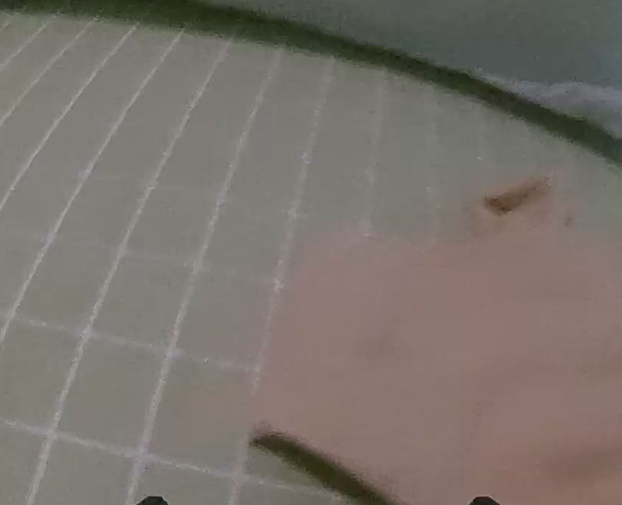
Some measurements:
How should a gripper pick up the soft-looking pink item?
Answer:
Pinch a fold and lift gently.
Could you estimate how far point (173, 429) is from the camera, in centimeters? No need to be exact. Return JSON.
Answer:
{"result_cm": 18}
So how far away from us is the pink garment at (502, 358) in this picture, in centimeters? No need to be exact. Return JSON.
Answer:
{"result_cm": 23}
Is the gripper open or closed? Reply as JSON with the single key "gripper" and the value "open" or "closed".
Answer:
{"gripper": "open"}
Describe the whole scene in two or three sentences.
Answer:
A greyish-green surface patterned with pale crossing lines fills much of the view, with a dark green curved band along its upper edge. A plain pink area with a small brown mark near its top covers the right side, and a dark green strip runs along part of its lower edge. Two small dark tips show at the bottom of the picture.
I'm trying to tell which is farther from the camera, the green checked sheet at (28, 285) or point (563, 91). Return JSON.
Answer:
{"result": "point (563, 91)"}
